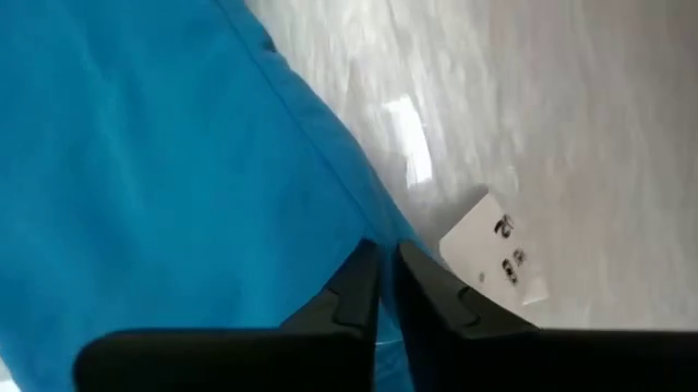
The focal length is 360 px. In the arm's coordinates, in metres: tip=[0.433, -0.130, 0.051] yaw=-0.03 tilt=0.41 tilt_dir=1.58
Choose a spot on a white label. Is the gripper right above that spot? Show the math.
White label: pixel (496, 256)
Going straight down, the gripper lands at: (377, 247)
Gap right in the picture ≈ 0.045 m
Gap up in the picture ≈ -0.003 m
Picture right, in the arm's axes = (cos(yaw), sin(yaw)) = (cos(-0.03), sin(-0.03)) = (1.000, -0.030)
Picture up, in the arm's axes = (-sin(yaw), cos(yaw)) = (0.030, 1.000)
Move = gap right × picture right + gap up × picture up = 0.045 × (1.000, -0.030) + (-0.003) × (0.030, 1.000) = (0.045, -0.004) m
New position = tip + move = (0.433, -0.130) + (0.045, -0.004) = (0.478, -0.134) m
Length of the move = √(0.045² + (-0.004)²) = 0.045 m
Lined up (within 0.02 m)? 0.045 ≥ 0.02, so no
